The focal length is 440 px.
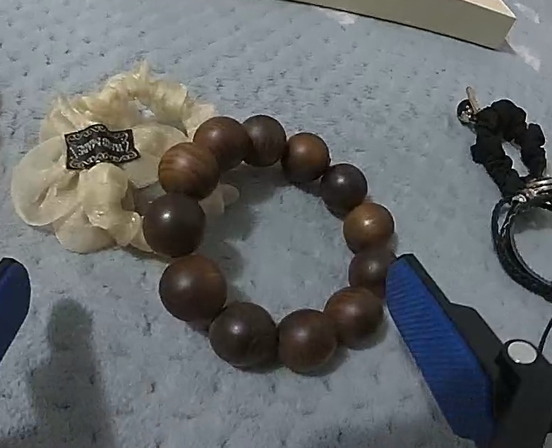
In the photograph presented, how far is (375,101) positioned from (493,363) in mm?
173

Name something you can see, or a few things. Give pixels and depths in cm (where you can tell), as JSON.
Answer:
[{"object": "wooden bead bracelet", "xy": [267, 245]}, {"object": "cream scrunchie", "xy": [101, 176], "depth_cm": 13.2}]

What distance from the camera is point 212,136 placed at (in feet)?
0.468

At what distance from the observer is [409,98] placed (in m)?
0.234

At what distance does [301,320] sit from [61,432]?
0.252 ft

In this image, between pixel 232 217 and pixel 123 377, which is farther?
pixel 232 217

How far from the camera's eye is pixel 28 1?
0.635ft

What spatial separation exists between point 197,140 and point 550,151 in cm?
24.4

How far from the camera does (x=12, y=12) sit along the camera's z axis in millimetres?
186

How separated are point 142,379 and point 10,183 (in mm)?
85

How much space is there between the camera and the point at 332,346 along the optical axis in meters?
0.131

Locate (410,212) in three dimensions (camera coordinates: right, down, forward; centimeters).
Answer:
(5.9, -0.4, 18.7)

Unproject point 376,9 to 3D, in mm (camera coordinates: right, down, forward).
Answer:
(74, -144, 272)

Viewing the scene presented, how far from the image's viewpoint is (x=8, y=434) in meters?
0.096

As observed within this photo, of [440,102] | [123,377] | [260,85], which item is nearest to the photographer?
[123,377]

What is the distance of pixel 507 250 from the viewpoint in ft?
0.594

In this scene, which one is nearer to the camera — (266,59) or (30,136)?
(30,136)

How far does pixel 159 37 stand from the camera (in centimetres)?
20.5
